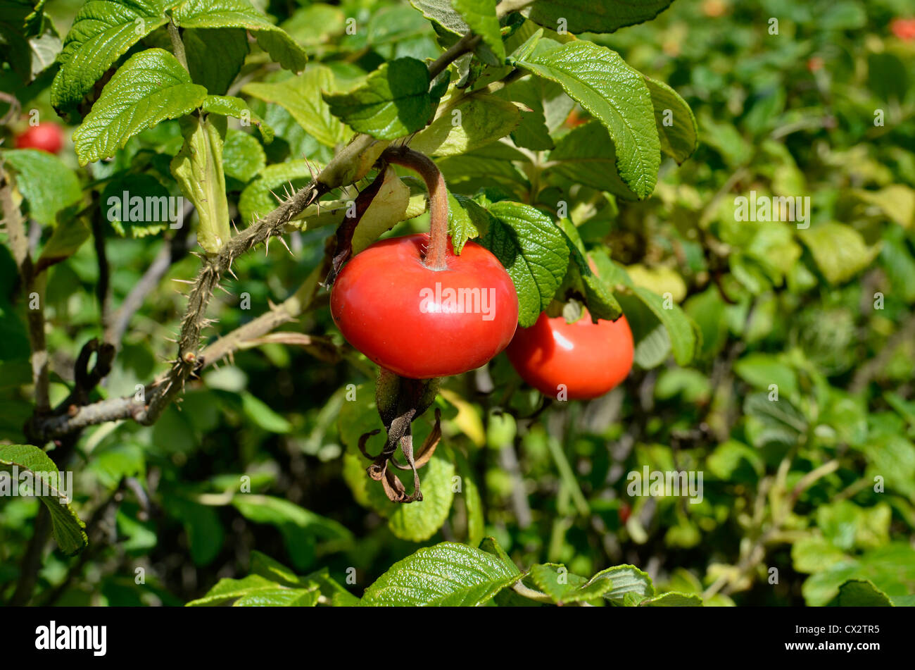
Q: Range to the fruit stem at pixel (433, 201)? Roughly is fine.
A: around 6 in
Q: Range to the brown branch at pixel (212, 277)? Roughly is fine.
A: around 6 in
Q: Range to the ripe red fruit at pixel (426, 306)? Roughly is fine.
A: around 6 in
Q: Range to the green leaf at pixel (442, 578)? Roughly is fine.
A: around 6 in
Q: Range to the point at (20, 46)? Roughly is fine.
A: around 7 in
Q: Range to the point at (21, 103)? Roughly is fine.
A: around 8 in
